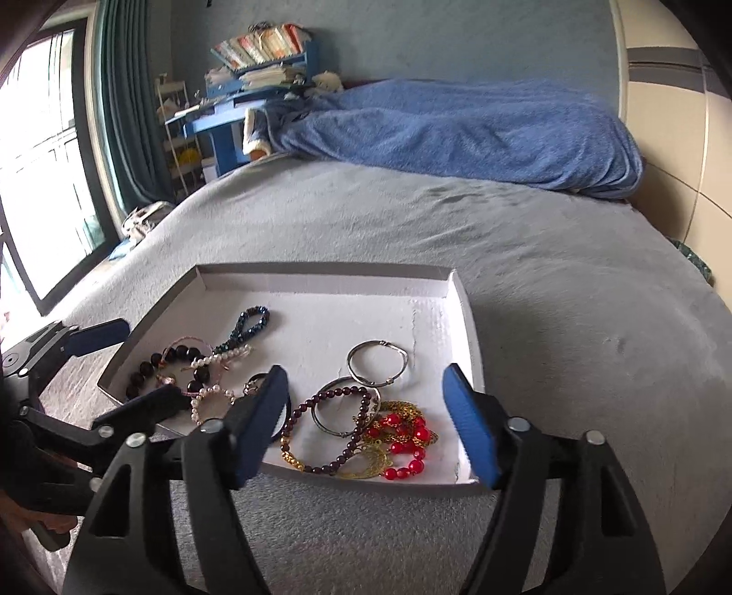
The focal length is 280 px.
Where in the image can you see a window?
[41,183]

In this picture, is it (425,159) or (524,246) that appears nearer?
(524,246)

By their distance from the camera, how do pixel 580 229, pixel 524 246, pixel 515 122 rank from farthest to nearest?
pixel 515 122 → pixel 580 229 → pixel 524 246

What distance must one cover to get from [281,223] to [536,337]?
421 millimetres

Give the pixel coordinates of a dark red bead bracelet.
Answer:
(338,426)

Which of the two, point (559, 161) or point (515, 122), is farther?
point (515, 122)

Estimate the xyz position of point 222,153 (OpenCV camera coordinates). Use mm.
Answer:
(-950, -995, 1550)

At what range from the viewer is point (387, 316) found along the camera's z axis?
25.5 cm

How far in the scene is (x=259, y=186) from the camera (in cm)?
66.1

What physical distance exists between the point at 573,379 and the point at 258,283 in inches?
12.75

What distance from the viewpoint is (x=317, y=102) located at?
988mm

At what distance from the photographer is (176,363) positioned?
219 mm

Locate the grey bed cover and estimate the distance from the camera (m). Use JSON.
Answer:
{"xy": [549, 275], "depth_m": 0.307}

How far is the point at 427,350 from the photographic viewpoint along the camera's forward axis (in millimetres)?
222

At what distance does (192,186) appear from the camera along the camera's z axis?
177.0 centimetres

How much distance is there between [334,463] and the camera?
15.2cm

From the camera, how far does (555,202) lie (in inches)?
21.23

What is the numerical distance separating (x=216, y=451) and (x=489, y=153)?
88.2 centimetres

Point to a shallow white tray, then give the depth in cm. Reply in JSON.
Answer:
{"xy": [466, 321], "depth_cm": 20.1}

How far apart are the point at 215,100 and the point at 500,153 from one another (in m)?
1.448

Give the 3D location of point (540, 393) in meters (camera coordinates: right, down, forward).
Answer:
(0.139, 0.073, 0.180)
